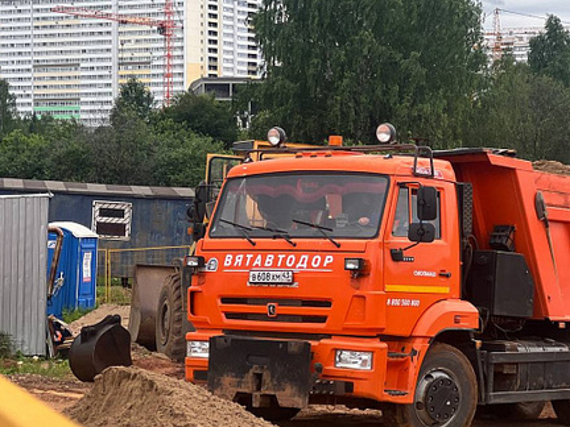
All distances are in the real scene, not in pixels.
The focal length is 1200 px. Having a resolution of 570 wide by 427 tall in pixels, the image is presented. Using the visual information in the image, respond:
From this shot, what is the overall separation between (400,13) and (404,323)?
41638 millimetres

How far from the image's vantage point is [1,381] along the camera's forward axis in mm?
2666

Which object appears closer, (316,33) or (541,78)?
(316,33)

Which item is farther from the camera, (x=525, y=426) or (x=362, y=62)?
(x=362, y=62)

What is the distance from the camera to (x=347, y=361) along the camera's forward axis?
409 inches

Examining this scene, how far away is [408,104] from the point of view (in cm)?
4997

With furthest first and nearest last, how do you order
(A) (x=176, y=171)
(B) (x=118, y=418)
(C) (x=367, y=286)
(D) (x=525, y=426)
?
(A) (x=176, y=171) > (D) (x=525, y=426) > (C) (x=367, y=286) > (B) (x=118, y=418)

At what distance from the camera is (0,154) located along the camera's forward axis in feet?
192

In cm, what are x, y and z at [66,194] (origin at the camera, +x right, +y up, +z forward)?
(-630, 55, 3500)

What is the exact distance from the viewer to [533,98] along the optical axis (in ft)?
234

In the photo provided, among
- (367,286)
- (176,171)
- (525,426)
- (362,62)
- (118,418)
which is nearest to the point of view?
(118,418)

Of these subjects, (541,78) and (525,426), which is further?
(541,78)

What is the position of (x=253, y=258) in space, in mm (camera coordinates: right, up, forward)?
(-283, -415, 10993)

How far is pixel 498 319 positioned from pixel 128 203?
80.7 feet

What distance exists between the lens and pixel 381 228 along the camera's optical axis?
10665 millimetres

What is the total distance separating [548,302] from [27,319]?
9.42m

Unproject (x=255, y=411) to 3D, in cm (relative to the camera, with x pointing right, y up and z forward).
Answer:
(-31, -206, 1250)

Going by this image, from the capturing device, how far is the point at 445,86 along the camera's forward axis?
52.6 metres

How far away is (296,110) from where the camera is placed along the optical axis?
170 ft

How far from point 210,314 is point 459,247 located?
2449 millimetres

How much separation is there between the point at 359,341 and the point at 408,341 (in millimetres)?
470

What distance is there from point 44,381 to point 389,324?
22.5ft

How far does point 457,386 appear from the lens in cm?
1110
